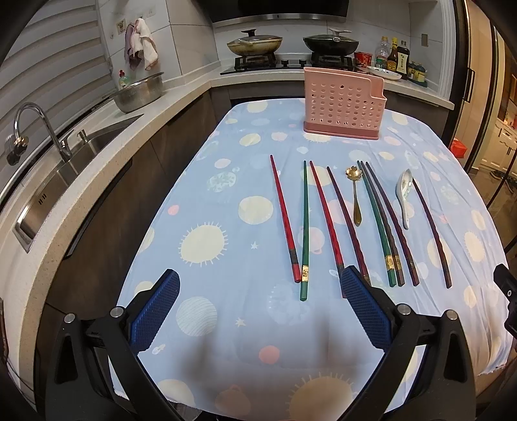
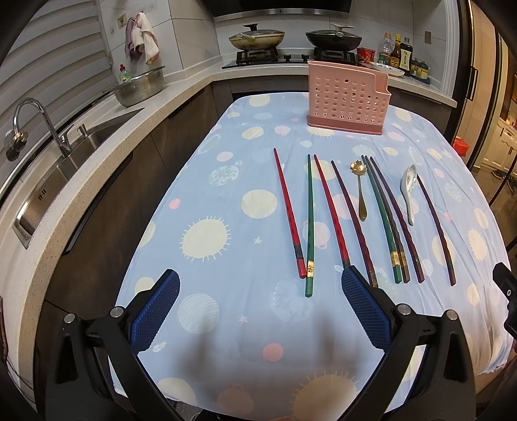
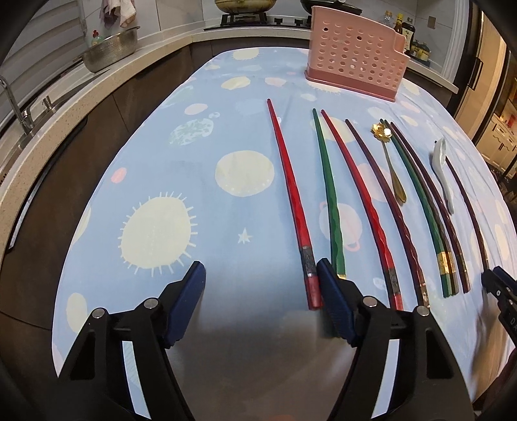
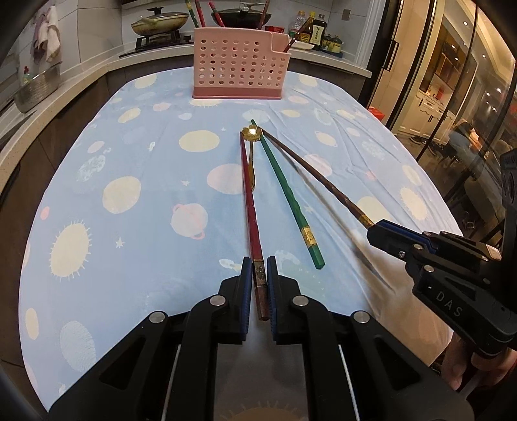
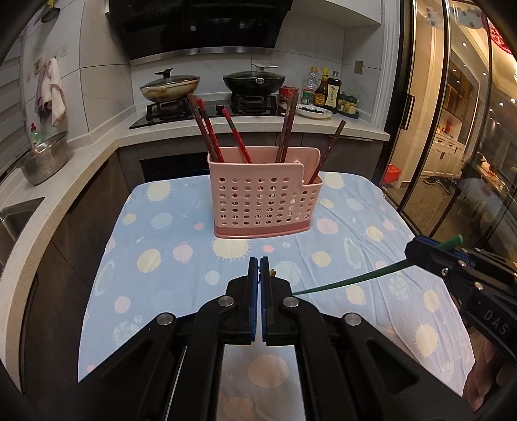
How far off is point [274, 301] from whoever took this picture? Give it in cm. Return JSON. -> {"result_cm": 8.2}
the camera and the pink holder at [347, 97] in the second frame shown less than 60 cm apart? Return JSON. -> {"result": true}
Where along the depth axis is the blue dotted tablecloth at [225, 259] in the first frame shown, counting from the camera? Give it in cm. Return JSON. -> {"result_cm": 23.3}
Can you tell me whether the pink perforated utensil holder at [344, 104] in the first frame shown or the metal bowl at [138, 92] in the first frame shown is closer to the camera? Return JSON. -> {"result": "pink perforated utensil holder"}
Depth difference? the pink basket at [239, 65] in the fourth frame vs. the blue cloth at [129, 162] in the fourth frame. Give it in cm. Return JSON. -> {"result_cm": 8.8}
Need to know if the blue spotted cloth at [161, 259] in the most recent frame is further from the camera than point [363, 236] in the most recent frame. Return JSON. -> {"result": false}
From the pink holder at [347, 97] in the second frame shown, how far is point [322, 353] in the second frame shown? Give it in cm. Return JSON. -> {"result_cm": 43.0}
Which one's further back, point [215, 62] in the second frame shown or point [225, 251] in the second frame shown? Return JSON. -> {"result": "point [215, 62] in the second frame shown"}
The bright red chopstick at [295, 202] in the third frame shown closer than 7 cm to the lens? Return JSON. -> {"result": false}
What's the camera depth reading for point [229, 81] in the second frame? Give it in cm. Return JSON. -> {"result_cm": 79.4}
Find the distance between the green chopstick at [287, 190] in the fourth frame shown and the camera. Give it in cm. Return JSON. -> {"result_cm": 20.5}
